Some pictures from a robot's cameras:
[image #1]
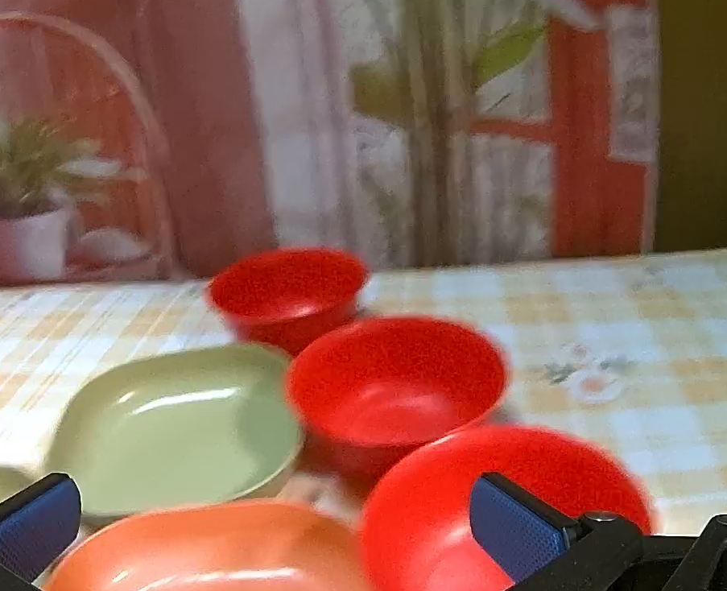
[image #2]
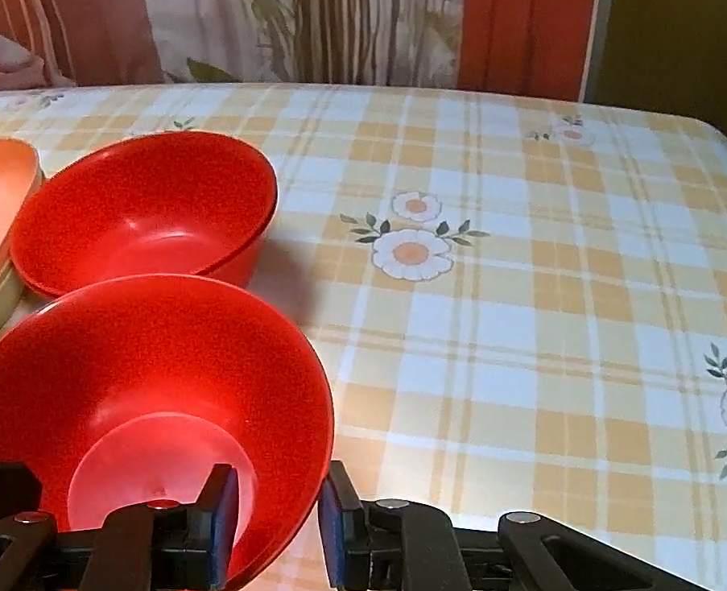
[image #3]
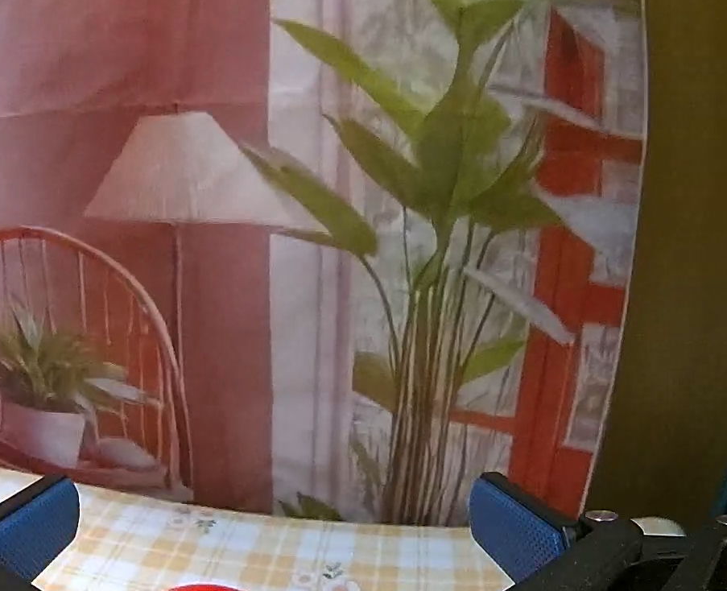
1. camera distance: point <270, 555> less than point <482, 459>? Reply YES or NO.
YES.
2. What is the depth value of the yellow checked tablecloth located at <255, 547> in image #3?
Approx. 60.5 cm.
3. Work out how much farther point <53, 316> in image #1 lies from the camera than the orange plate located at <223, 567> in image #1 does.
Approx. 28.2 cm.
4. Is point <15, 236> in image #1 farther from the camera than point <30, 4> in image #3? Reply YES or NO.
YES.
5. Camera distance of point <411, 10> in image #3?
Approx. 56.7 cm.
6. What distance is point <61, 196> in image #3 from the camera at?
Approx. 65.7 cm.
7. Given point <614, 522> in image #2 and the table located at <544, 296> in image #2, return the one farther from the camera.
The table located at <544, 296> in image #2.
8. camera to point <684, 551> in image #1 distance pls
Approx. 7.8 cm.
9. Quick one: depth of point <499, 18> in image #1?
Approx. 51.1 cm.
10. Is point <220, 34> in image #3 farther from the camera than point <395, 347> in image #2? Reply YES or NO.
YES.
